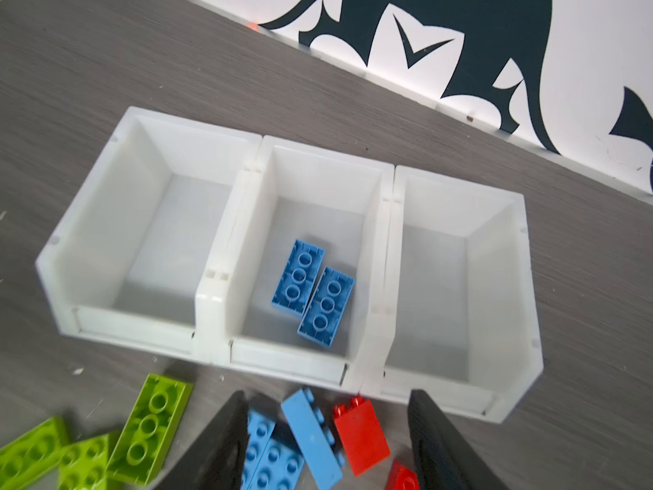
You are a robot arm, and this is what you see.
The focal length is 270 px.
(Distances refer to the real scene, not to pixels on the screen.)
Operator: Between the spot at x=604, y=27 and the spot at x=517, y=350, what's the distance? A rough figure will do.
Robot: 0.33 m.
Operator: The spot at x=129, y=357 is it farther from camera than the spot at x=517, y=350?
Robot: Yes.
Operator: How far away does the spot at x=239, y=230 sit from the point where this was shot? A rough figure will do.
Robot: 0.21 m.
